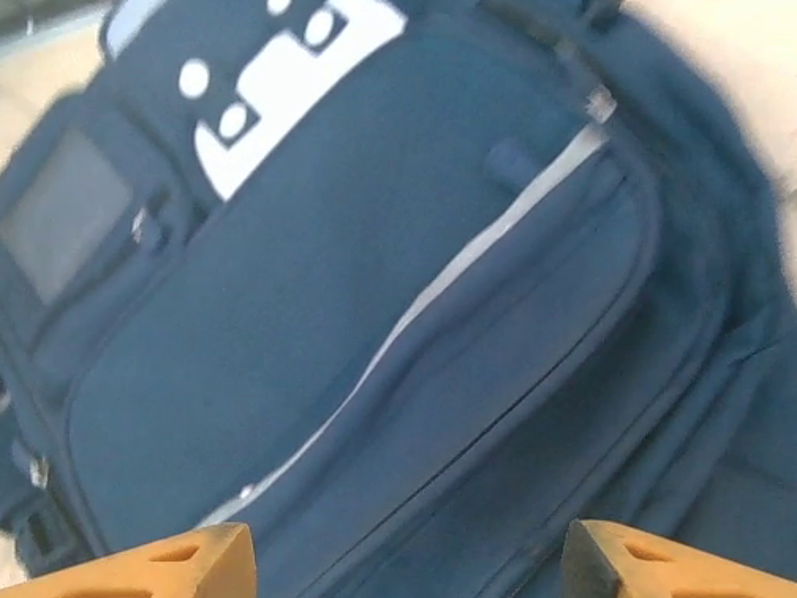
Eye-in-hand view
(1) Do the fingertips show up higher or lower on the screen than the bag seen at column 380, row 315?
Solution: lower
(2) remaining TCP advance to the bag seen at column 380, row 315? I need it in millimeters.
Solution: around 128 millimeters
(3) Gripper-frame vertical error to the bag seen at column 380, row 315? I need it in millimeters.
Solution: down by 22 millimeters
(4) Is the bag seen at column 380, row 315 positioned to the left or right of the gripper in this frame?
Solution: left
